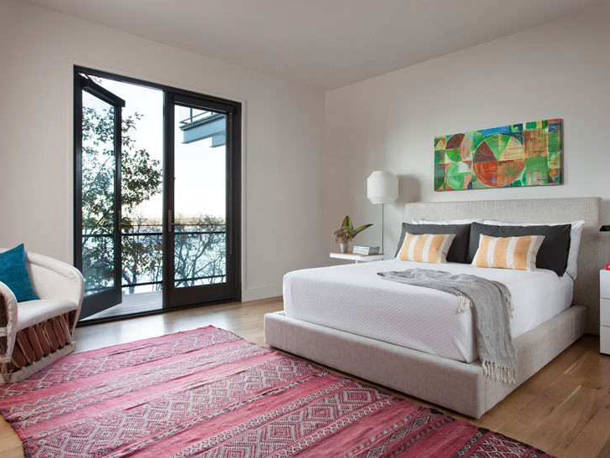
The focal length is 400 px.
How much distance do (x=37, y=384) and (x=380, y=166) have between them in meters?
4.01

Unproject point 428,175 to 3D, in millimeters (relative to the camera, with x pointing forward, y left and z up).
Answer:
(4474, -1385, 598)

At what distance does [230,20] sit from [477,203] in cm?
288

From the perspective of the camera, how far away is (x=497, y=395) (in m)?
2.01

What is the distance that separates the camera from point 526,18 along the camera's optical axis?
347 centimetres

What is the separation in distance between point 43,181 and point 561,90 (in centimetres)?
452

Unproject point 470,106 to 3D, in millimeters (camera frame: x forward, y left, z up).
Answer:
(4128, -1714, 1262)

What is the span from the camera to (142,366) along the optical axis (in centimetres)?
270

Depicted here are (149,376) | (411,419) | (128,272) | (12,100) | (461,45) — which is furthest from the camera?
(128,272)

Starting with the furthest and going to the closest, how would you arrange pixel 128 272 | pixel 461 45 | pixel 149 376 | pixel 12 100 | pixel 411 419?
pixel 128 272 → pixel 461 45 → pixel 12 100 → pixel 149 376 → pixel 411 419

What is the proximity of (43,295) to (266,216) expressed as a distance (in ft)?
8.49

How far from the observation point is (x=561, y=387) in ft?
7.41

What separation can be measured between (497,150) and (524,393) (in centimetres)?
248

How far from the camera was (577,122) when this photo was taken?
342cm

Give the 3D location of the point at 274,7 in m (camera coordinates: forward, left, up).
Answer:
(3.41, 0.26, 1.86)

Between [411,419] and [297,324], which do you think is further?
[297,324]

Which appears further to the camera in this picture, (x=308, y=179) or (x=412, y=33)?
(x=308, y=179)

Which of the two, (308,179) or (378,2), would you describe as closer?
(378,2)

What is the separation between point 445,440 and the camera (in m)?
1.71

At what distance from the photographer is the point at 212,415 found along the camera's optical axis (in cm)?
200

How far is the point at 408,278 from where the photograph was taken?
8.48 ft

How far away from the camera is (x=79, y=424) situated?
1.94 metres

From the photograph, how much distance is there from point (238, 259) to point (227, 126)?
61.4 inches
